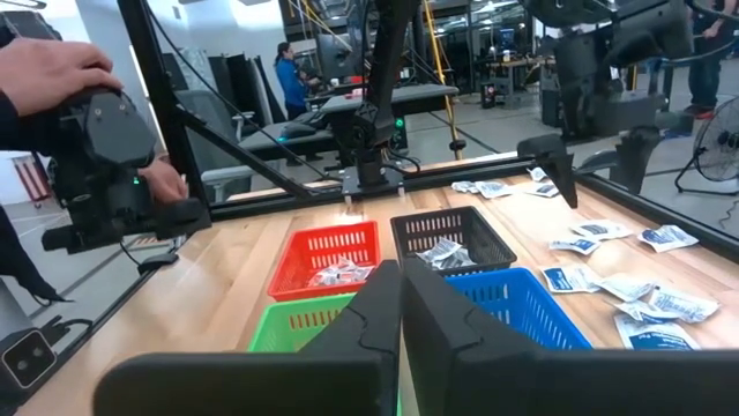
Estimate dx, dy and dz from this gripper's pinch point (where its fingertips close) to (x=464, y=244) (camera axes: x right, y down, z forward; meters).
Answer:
(0.119, 0.028, 0.390)

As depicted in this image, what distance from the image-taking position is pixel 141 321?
0.459 m

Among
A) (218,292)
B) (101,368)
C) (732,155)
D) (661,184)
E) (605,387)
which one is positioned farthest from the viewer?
(661,184)

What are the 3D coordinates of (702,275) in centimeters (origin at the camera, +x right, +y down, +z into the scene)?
(34.0, 6.7, 37.6)

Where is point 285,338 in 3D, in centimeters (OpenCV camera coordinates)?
(-7.4, 11.7, 34.0)

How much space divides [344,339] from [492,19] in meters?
4.596

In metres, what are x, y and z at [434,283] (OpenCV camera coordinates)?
(0.015, 0.017, 0.086)

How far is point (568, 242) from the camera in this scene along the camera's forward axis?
1.544 ft

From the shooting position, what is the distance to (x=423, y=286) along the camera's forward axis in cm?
8.4

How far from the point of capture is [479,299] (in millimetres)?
337

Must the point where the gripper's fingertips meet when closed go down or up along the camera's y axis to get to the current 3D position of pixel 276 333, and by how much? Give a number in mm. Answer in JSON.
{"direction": "down", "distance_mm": 92}

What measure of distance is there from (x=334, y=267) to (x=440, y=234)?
0.147 meters

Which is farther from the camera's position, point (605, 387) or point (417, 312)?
point (417, 312)

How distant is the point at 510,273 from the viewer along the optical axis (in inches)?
13.11

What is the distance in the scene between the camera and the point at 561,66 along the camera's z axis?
45.8 centimetres

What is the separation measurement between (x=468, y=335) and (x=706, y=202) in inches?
120.74

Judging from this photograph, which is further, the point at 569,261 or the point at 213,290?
the point at 213,290

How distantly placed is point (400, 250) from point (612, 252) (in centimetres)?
25.1

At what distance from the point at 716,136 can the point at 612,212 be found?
267.6cm

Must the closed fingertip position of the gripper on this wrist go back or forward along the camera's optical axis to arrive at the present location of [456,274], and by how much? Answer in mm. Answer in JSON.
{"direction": "forward", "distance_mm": 247}

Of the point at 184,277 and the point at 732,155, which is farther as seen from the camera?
the point at 732,155

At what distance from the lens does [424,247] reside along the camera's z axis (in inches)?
19.82

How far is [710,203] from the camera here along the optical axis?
2284 millimetres

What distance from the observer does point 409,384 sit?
0.987ft

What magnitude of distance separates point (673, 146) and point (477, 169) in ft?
11.861

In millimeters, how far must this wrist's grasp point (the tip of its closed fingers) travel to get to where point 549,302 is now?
232

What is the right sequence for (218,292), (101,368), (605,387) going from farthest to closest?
(218,292)
(101,368)
(605,387)
